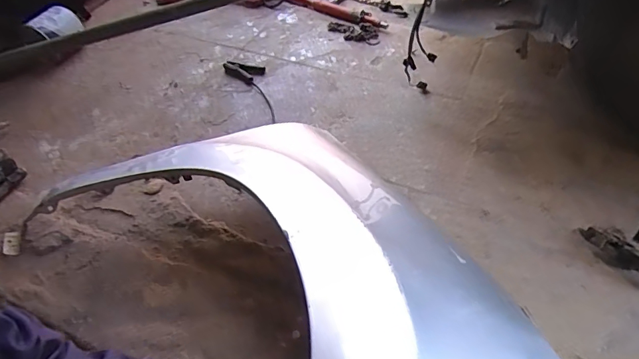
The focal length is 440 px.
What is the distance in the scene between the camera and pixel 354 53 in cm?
157.9

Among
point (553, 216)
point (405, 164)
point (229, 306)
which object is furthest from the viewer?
point (405, 164)

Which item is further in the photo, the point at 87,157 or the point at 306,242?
the point at 87,157

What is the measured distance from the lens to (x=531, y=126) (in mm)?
1273

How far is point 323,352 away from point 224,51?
140.6 centimetres

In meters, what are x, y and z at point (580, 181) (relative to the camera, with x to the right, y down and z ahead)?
(0.669, 0.004, 1.142)

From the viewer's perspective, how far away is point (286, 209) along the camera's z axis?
764mm

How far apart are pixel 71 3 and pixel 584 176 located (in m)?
1.896

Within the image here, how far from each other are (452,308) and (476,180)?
0.637 m

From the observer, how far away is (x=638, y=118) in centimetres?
116.3

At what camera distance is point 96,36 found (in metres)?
1.450

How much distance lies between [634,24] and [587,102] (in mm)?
232

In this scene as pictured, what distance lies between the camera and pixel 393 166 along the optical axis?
3.975 ft

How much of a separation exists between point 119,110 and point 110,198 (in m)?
0.395

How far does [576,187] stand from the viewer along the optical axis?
44.61 inches

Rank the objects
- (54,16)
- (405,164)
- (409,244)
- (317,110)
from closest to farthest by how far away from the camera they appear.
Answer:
(409,244)
(405,164)
(317,110)
(54,16)

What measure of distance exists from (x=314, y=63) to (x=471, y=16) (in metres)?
0.580

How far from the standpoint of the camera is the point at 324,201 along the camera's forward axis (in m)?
0.776

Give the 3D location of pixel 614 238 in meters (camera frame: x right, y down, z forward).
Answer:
(0.641, 0.129, 0.968)

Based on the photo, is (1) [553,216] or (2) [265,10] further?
(2) [265,10]

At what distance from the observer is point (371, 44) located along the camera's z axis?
5.323ft

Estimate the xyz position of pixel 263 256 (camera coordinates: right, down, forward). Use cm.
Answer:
(-13.1, 17.8, 102.9)

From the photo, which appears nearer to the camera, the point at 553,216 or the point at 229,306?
the point at 229,306
